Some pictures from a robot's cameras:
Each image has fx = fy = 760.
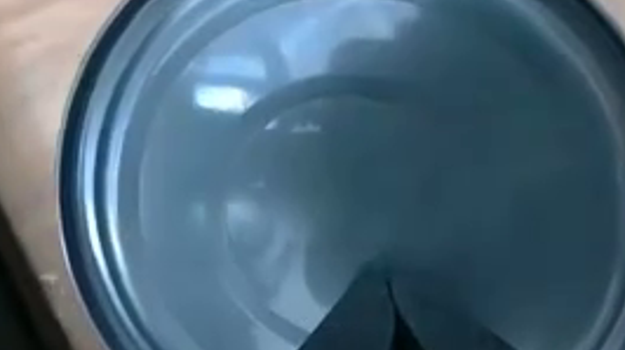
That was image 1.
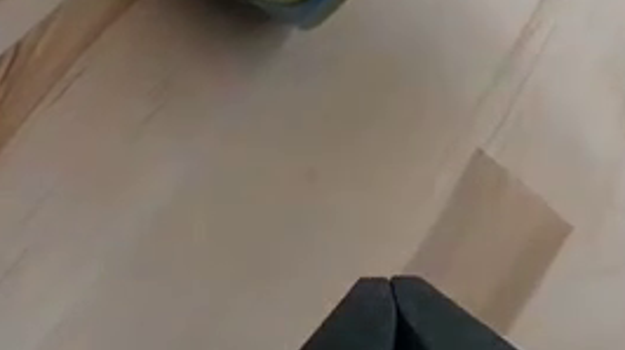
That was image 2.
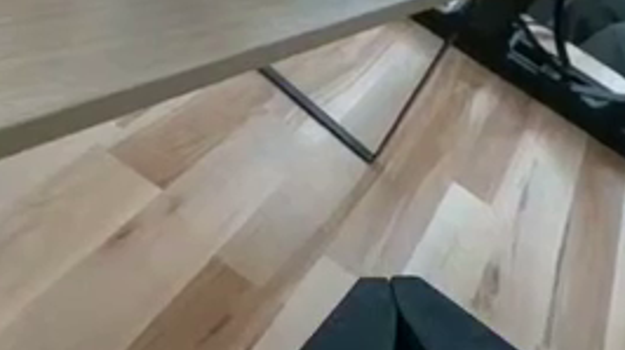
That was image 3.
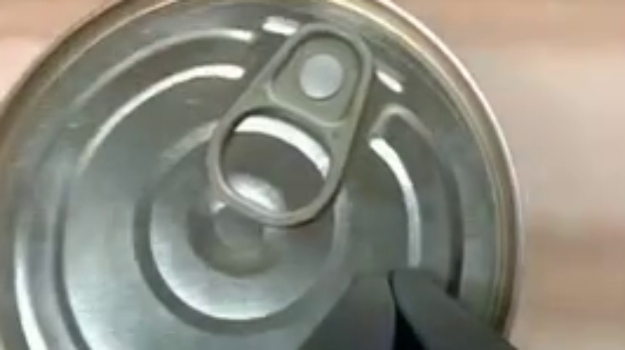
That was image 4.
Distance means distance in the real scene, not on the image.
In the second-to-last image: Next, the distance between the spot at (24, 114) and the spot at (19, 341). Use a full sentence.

The distance from the spot at (24, 114) to the spot at (19, 341) is 152 millimetres.

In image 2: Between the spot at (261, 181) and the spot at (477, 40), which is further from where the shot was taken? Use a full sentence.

Between the spot at (477, 40) and the spot at (261, 181), the one lying at greater depth is the spot at (477, 40).

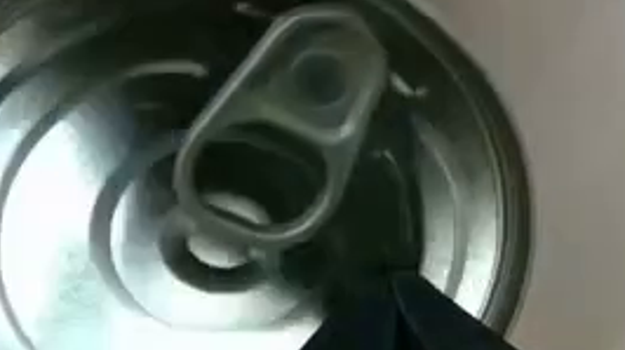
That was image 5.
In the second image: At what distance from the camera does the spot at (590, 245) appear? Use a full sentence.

The camera sees the spot at (590, 245) at a depth of 190 millimetres.

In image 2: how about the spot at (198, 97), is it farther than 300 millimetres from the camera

no

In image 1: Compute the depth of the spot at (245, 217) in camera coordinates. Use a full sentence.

From where the picture was taken, the spot at (245, 217) is about 121 millimetres away.

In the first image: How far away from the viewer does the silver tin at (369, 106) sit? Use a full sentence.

In camera coordinates, the silver tin at (369, 106) has a depth of 113 millimetres.

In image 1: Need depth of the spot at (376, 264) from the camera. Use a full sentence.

Looking through the camera, the spot at (376, 264) is about 118 millimetres away.

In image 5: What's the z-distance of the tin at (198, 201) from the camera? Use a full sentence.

The tin at (198, 201) appears at a camera distance of 129 millimetres.

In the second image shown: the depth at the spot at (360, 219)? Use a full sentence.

Measured from the camera, the spot at (360, 219) is 170 millimetres away.

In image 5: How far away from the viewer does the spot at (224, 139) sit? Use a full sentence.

The spot at (224, 139) has a depth from the camera of 126 millimetres.

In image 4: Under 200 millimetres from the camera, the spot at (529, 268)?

yes

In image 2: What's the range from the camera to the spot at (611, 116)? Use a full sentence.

The range from the camera to the spot at (611, 116) is 210 millimetres.

